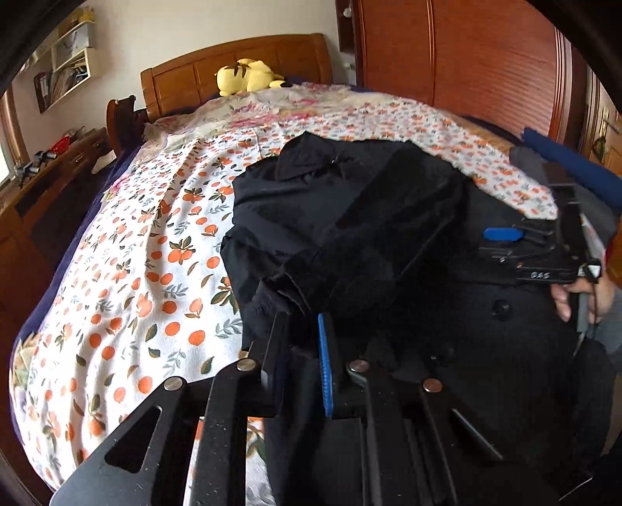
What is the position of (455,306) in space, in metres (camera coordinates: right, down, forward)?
(0.146, 0.043, 0.196)

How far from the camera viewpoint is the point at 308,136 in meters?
0.539

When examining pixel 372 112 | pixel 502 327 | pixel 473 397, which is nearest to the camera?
pixel 473 397

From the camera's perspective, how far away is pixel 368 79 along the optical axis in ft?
4.247

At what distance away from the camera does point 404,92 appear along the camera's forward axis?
1.041 metres

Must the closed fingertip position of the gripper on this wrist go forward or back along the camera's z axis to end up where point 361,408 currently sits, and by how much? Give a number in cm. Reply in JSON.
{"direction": "back", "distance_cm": 6.7}

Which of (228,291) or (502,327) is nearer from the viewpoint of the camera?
(502,327)

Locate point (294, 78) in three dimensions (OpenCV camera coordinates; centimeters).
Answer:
(-7.7, -143.0, 147.1)

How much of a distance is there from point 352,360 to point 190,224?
0.369m

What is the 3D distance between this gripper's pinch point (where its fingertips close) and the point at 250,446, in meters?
0.110

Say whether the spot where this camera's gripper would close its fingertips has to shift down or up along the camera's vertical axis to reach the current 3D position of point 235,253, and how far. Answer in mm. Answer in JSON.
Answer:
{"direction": "up", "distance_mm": 46}

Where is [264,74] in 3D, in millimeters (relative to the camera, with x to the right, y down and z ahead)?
(-273, -1256, 1228)

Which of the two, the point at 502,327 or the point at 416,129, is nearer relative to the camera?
the point at 502,327

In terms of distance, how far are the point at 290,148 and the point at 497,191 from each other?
462 millimetres

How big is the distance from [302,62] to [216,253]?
194.3 centimetres

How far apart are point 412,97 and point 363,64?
1.915ft

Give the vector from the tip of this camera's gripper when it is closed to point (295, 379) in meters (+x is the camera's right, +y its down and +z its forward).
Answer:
(-0.007, 0.055, 0.038)

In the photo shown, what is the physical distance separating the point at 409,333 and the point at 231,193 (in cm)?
38.6

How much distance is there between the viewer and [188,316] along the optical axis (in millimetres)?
245

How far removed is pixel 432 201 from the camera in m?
0.292

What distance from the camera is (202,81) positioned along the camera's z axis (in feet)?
4.272

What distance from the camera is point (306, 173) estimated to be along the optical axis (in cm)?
42.9

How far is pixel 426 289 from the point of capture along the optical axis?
21.4 centimetres

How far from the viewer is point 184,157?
632mm

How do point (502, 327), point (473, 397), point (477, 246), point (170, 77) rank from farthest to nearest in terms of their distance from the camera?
point (170, 77) > point (477, 246) > point (502, 327) > point (473, 397)

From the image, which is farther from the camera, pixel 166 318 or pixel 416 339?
pixel 166 318

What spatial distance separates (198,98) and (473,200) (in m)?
1.907
